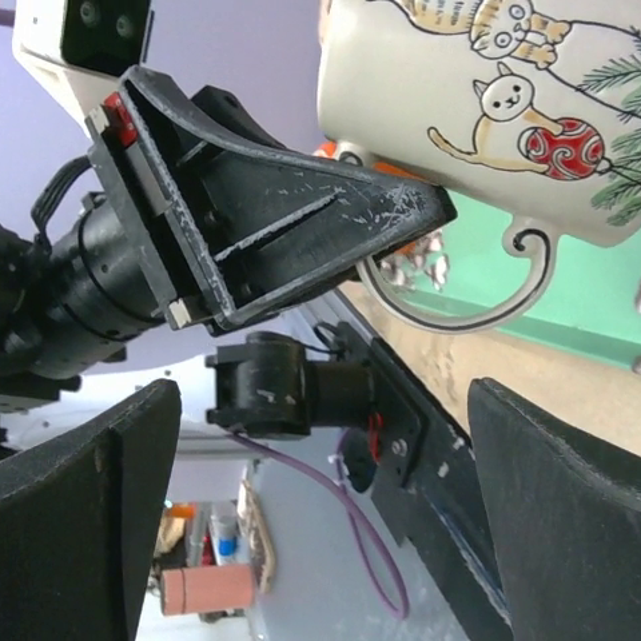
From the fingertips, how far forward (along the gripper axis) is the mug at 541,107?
0.073 m

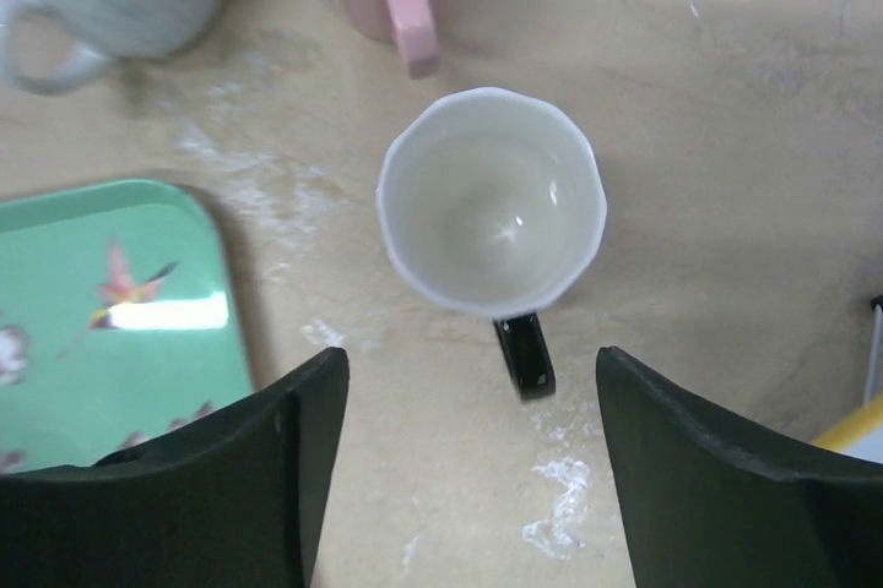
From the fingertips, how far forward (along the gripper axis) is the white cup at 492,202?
0.085 m

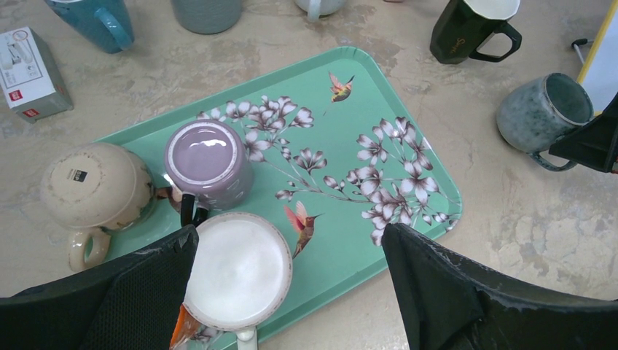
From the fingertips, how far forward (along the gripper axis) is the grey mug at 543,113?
0.244 m

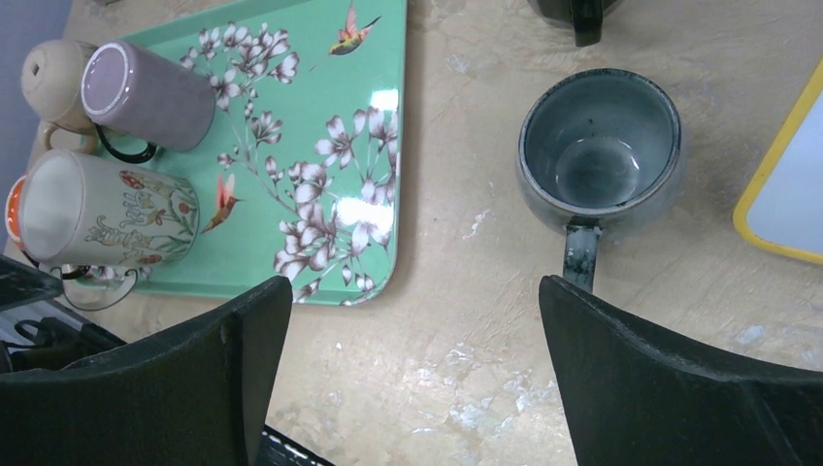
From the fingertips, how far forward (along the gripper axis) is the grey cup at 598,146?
0.150 m

